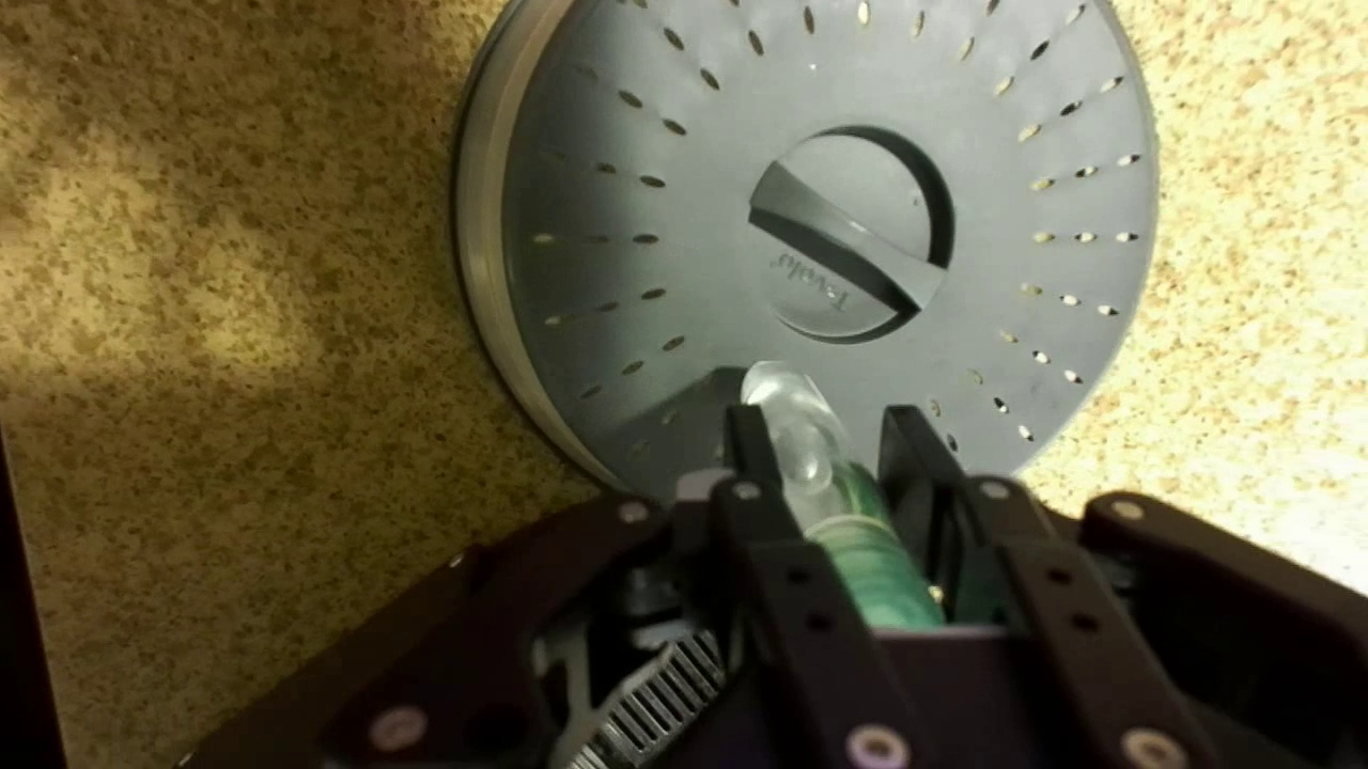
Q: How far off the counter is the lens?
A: 31.8 cm.
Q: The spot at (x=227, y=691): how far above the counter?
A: 0.0 cm.
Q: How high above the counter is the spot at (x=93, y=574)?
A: 0.0 cm.
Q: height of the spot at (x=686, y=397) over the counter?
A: 8.2 cm.
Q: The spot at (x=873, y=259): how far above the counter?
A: 8.7 cm.
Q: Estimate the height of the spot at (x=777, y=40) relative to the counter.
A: 8.4 cm.
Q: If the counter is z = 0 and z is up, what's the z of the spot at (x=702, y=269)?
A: 8.3 cm.
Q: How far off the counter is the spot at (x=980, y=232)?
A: 8.3 cm.
